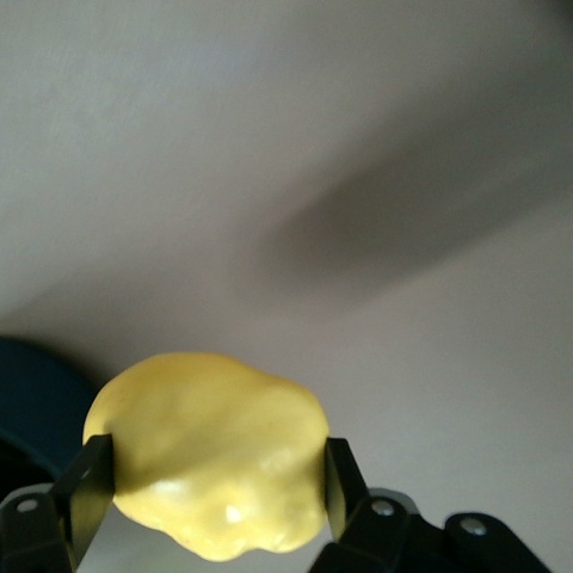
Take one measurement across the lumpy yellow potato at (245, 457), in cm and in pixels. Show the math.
Real span ~ 6.6 cm
Endpoints: (114, 454), (323, 459)
Apparent span = sqrt((323 - 114)**2 + (459 - 454)**2) = 209 px
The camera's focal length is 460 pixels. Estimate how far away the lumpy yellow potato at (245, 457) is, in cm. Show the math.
Distance from the camera = focal length * real span / apparent span = 460 * 6.6 / 209 = 14.5 cm
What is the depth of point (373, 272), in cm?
29.5
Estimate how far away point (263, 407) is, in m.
0.144
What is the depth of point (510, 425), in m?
0.347
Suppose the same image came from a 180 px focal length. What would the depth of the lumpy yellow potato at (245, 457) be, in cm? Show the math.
Distance from the camera = focal length * real span / apparent span = 180 * 6.6 / 209 = 5.7 cm
